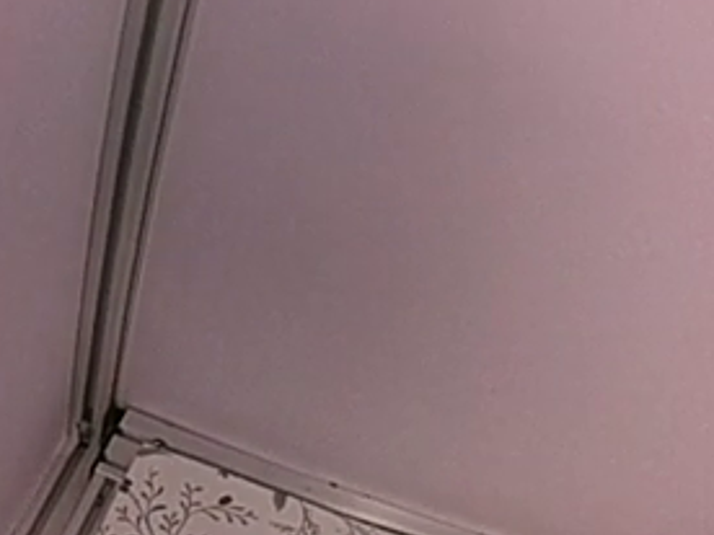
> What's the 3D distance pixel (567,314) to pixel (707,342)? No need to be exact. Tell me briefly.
Looks like 4 inches.
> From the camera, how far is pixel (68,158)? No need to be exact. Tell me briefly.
I'd say 18 inches.
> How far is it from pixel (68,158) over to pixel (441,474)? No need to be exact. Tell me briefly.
Estimated: 15 inches.
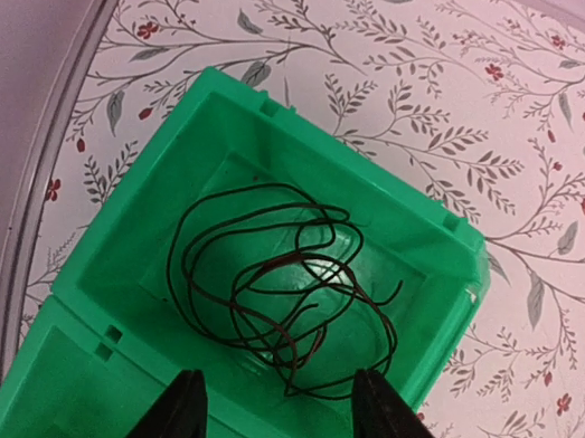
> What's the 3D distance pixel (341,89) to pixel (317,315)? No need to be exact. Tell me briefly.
Looks like 6 inches.
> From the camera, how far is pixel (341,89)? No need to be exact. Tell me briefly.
I'd say 9 inches.
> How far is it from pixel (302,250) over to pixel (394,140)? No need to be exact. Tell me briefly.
Estimated: 4 inches.
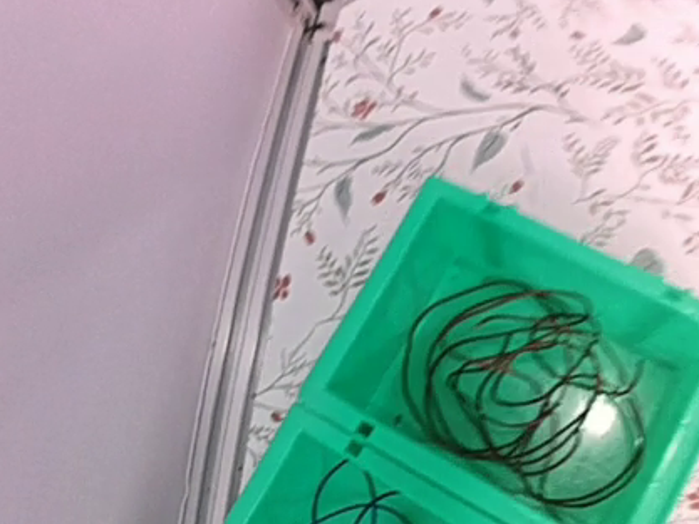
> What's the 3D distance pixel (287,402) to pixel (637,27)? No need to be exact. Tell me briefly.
Looks like 13 inches.
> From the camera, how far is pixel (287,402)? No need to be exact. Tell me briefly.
I'd say 13 inches.
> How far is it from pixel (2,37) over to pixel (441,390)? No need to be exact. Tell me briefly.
Estimated: 11 inches.
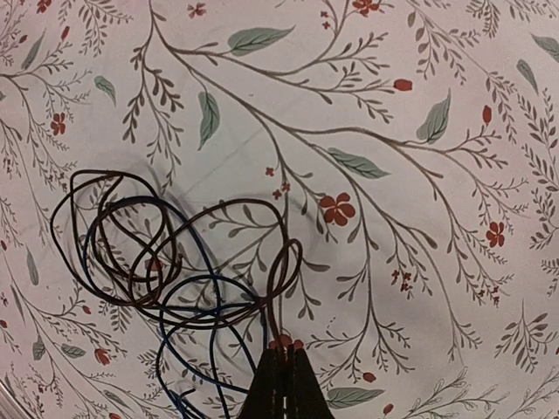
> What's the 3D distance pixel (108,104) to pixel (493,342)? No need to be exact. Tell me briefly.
Looks like 10 inches.
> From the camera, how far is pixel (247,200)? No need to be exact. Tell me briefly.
I'd say 5 inches.
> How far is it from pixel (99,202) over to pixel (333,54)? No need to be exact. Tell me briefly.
Estimated: 6 inches.
